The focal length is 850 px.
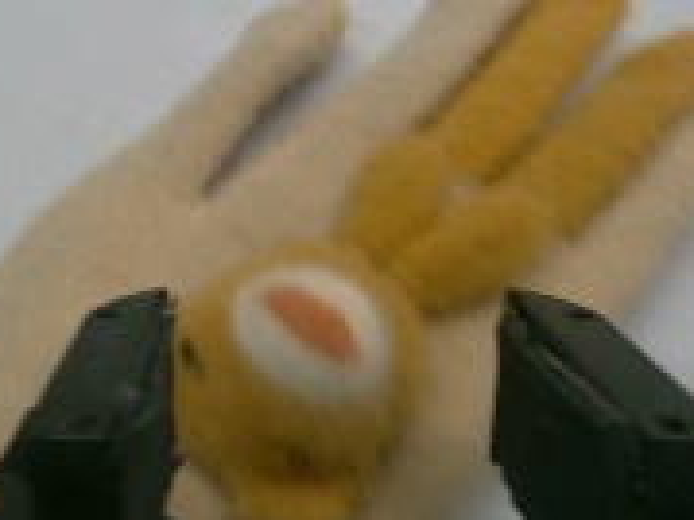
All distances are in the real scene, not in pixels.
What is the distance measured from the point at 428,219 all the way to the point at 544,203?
0.021 m

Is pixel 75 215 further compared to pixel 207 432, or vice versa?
pixel 75 215

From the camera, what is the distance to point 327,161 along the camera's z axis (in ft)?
0.537

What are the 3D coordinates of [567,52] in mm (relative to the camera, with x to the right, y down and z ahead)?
(44, -42, 177)

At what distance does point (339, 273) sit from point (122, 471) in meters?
0.073

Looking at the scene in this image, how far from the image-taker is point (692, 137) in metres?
0.174

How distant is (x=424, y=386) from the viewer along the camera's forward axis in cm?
13.1

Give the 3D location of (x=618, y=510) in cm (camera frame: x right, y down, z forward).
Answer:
(2.3, 2.1, 7.3)

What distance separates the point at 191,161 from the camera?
16.9 cm

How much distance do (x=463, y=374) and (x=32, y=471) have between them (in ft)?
0.264

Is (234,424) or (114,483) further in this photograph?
(234,424)

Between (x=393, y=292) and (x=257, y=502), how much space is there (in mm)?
42

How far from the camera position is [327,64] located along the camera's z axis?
0.195 metres

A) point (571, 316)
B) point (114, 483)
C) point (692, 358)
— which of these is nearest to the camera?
point (114, 483)

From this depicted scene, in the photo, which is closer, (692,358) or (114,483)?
(114,483)

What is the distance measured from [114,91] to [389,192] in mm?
72

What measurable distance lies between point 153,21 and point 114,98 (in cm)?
2.6

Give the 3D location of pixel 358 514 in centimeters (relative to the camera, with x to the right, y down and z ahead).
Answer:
(0.2, 3.9, 12.8)

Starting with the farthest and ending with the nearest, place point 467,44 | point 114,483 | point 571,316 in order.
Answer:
1. point 467,44
2. point 571,316
3. point 114,483

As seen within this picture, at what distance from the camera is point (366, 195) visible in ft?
0.515

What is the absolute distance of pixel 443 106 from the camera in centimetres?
17.3

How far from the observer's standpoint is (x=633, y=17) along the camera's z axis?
0.678ft

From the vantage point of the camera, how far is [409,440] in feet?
0.426
